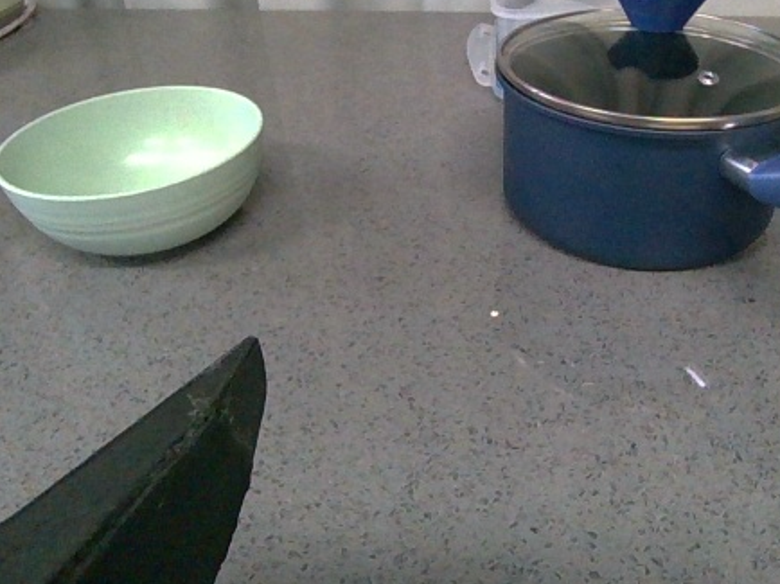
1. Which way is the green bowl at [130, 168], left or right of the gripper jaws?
left
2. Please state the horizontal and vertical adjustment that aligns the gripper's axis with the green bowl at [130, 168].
22.9 centimeters to the left, 13.4 centimeters down
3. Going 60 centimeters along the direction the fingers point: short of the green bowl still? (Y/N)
N
